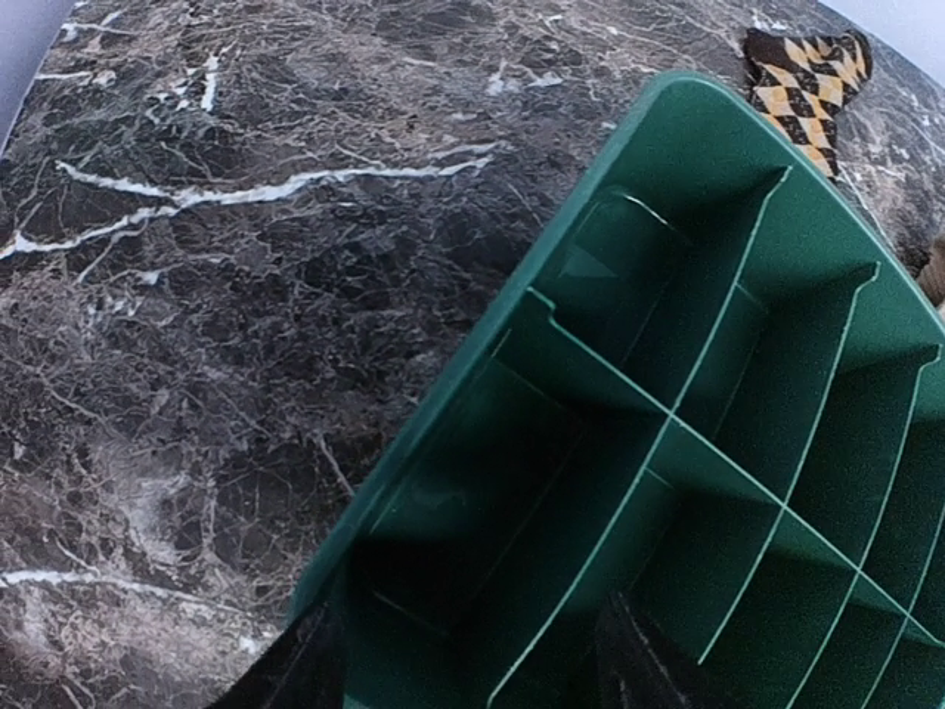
Pulling the fabric located at 808,77 to centre it in the picture: is the trailing edge its left or right side? Return JSON.
Answer: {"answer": "right"}
After a left-right mirror of this image, would the part of the green tray located at 736,471 sit in the left or right half? Return JSON.
Answer: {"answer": "left"}
